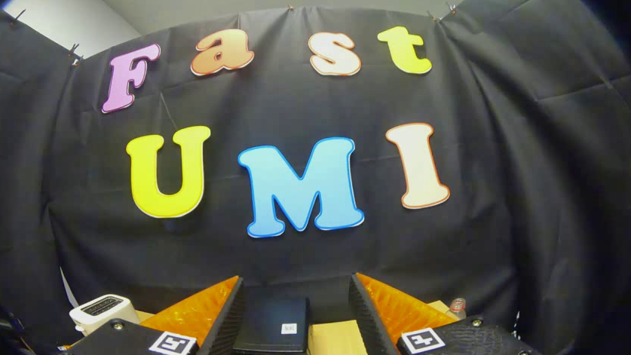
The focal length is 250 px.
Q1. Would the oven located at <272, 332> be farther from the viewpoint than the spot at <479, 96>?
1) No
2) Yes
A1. 1

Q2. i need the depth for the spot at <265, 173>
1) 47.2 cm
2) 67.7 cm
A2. 2

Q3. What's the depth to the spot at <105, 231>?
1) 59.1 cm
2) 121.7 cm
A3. 1

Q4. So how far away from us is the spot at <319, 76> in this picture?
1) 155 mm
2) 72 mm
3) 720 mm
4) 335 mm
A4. 3

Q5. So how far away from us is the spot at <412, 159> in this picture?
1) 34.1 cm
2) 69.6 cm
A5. 2

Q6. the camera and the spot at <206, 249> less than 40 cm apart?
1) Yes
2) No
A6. 2

